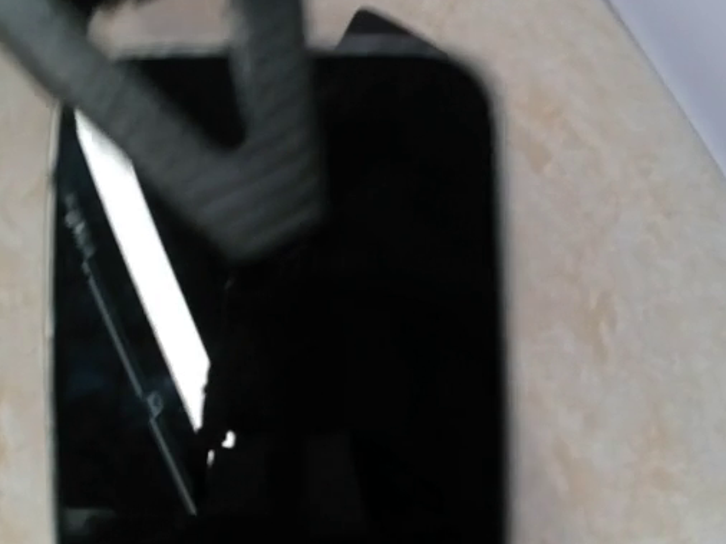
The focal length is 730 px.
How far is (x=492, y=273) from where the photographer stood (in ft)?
0.356

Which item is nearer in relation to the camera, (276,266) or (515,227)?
(276,266)

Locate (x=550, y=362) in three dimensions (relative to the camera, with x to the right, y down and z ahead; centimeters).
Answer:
(9.4, 4.6, 36.3)

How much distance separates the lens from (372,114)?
108 millimetres

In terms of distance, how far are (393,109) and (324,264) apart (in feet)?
0.084

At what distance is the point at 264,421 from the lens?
104mm

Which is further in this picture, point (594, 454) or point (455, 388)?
point (594, 454)

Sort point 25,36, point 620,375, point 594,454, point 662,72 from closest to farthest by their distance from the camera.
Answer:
point 25,36
point 594,454
point 620,375
point 662,72

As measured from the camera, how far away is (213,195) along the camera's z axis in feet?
0.324

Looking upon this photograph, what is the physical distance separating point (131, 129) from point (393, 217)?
4.0 centimetres

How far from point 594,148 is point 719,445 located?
207mm

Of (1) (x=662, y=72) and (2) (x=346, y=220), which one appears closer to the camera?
(2) (x=346, y=220)

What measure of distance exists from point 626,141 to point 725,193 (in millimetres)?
98

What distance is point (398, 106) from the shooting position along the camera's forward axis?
10.9 cm

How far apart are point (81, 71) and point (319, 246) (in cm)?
4.2

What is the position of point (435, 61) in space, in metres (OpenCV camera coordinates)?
(0.011, -0.032, 0.110)

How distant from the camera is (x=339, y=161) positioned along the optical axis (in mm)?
107

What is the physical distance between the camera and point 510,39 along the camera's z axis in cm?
50.3

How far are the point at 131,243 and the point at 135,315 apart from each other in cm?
1.0

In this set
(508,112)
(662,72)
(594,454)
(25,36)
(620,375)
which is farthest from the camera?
(662,72)

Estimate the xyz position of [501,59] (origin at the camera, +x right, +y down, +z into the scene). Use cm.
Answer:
(9.5, -14.4, 48.4)

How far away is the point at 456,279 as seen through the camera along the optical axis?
108mm

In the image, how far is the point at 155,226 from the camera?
102 mm
